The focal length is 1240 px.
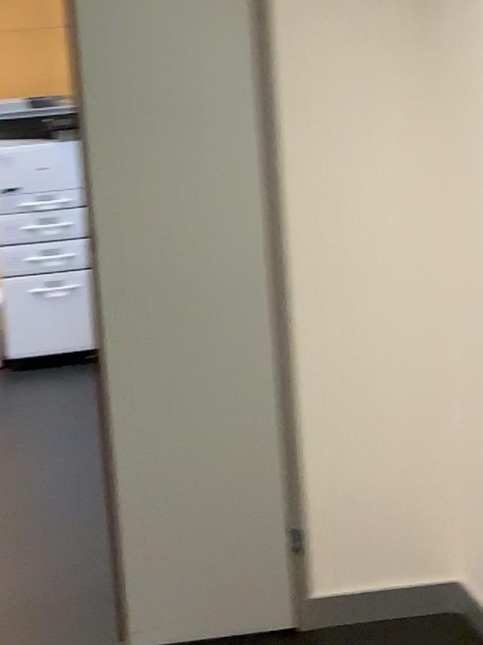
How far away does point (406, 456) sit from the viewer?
3.19 metres

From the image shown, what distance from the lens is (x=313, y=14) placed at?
9.55 ft

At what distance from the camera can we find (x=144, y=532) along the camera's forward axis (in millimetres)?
3071

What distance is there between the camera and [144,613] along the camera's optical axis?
10.2 feet

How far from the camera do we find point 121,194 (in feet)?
9.52

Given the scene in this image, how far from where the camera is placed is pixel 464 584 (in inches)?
121

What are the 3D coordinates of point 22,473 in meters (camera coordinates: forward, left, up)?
(4.47, 0.79, -0.54)

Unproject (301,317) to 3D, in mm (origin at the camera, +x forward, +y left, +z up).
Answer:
(3067, -146, 15)

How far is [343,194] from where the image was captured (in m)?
3.02

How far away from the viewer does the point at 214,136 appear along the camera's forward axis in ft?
9.56

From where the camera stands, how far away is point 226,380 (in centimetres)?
306
